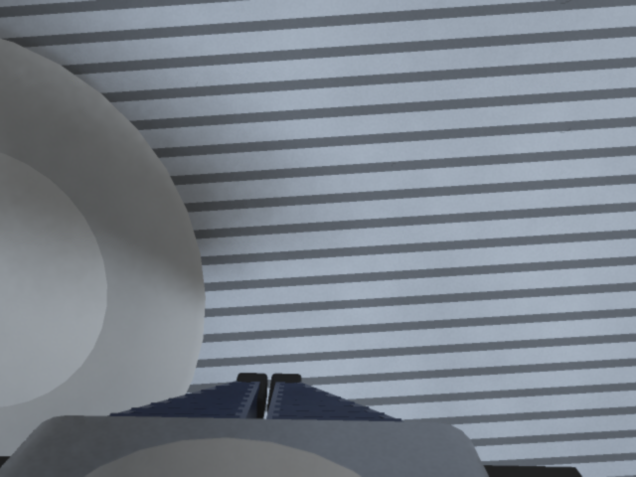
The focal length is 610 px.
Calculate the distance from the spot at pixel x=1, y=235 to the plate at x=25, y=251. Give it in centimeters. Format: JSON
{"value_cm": 1.0}
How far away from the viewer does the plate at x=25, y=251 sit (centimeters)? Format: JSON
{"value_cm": 21.7}
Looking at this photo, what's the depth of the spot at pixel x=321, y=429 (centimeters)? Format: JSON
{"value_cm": 11.3}
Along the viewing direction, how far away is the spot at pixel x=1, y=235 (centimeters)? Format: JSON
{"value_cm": 21.5}
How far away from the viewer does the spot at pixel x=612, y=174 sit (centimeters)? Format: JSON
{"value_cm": 21.6}
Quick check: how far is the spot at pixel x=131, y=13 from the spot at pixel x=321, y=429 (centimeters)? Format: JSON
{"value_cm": 15.6}
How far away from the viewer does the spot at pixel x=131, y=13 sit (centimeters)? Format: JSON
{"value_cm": 20.3}
